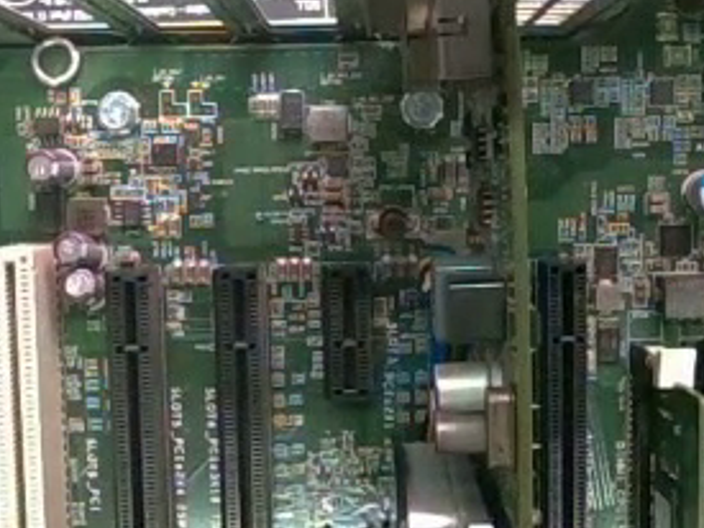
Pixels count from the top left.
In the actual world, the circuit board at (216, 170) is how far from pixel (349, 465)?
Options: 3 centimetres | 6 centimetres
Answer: 6 centimetres
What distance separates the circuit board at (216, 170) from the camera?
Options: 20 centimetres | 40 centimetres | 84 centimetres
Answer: 20 centimetres
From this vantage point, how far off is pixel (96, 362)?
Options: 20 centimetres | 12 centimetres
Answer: 20 centimetres
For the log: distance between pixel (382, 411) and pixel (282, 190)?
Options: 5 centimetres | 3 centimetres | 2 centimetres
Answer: 5 centimetres
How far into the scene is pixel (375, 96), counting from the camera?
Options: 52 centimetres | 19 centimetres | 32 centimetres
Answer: 19 centimetres
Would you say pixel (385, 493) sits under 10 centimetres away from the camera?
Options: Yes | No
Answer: No
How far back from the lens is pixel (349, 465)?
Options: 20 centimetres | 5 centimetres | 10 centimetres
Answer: 20 centimetres
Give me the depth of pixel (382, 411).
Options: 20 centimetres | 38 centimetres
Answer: 20 centimetres
